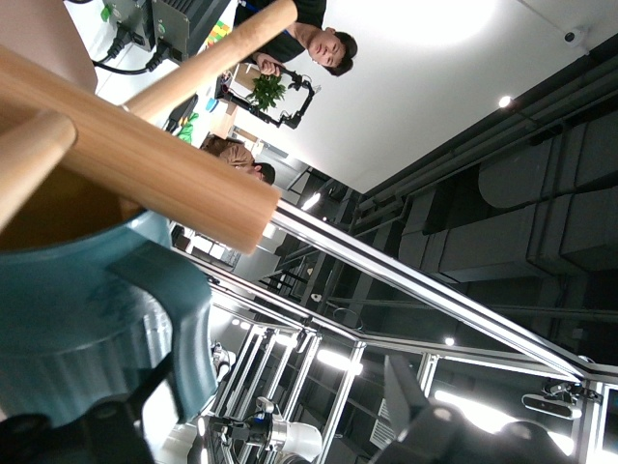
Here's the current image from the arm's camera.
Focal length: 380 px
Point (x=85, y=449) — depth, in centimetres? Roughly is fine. 10
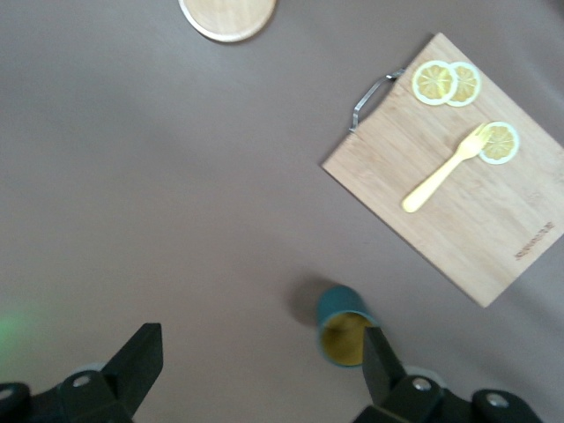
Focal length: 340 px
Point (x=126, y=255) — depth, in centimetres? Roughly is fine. 53
